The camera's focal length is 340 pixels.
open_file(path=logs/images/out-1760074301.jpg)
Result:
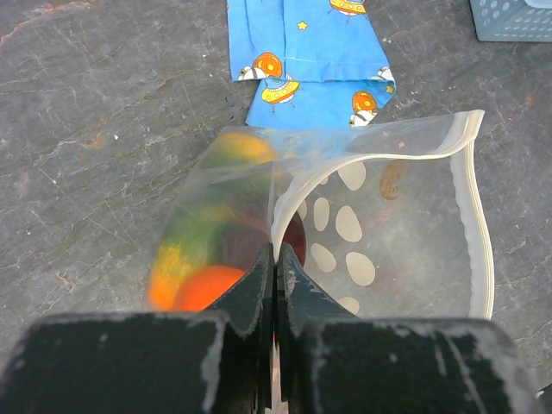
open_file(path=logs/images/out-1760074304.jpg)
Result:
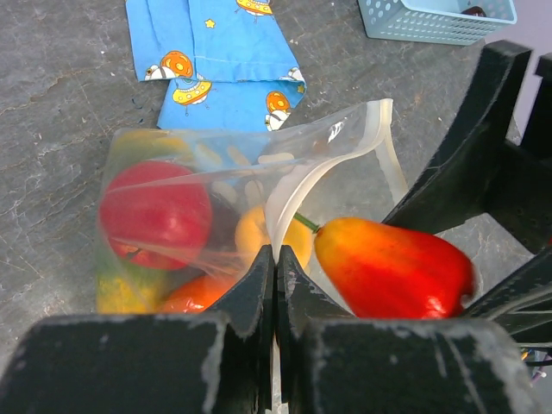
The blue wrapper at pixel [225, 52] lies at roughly 0.40 m from the camera.
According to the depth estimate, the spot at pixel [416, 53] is 0.57 m from the camera.
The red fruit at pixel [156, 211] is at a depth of 0.22 m.
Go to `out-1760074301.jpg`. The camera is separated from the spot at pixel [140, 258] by 0.34 m.
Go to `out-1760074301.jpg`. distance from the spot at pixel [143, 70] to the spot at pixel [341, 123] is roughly 0.23 m
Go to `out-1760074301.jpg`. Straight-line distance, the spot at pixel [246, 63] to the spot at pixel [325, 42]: 0.10 m.
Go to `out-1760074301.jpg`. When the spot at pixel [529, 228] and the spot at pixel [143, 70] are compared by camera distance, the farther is the spot at pixel [529, 228].
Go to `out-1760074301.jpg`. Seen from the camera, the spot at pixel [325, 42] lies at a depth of 0.41 m.
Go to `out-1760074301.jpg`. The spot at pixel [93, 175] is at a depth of 0.34 m.
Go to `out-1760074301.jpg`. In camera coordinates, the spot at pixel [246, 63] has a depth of 0.38 m.
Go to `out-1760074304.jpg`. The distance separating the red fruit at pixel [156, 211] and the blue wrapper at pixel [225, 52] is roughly 0.26 m.
